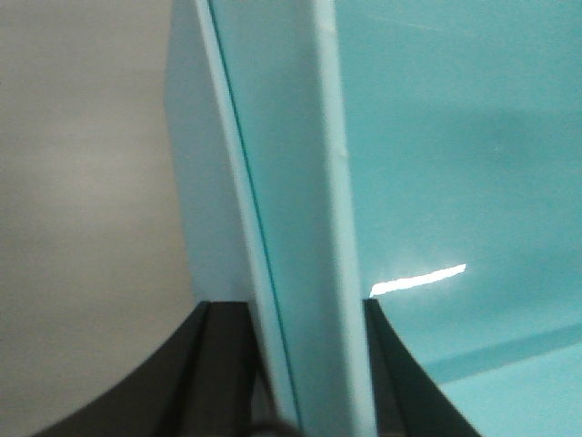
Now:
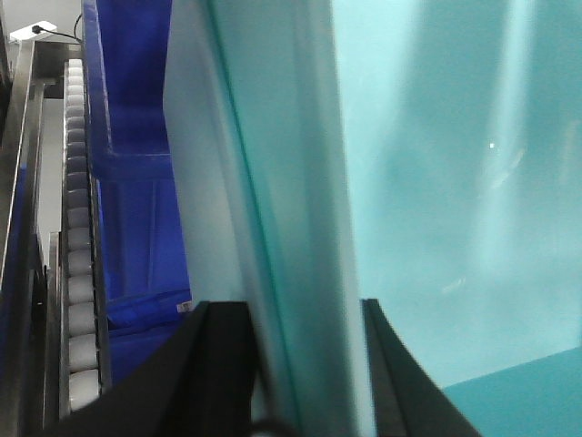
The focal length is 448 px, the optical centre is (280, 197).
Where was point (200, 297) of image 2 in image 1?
[200, 295]
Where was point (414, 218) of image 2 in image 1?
[417, 218]
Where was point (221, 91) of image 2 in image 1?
[223, 88]
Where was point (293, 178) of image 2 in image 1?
[298, 177]
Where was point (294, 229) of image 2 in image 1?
[298, 229]
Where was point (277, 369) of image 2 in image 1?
moved
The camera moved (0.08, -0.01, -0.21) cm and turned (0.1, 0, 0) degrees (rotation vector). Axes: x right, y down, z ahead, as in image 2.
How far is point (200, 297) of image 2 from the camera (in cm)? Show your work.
Match in image 1: (200, 295)
Lens distortion: small
Without the rotation = (200, 295) rotated by (-0.1, 0, 0) degrees = (200, 296)
Disparity in y = 296 - 297 = -1 px, too small to triangulate
Estimated depth ≈ 18.1 cm
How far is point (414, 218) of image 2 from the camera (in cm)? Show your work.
Match in image 1: (417, 218)
Lens distortion: small
Without the rotation = (417, 218) rotated by (-0.1, 0, 0) degrees = (417, 219)
Disparity in x = 417 - 414 = 3 px, too small to triangulate
Estimated depth ≈ 21.6 cm
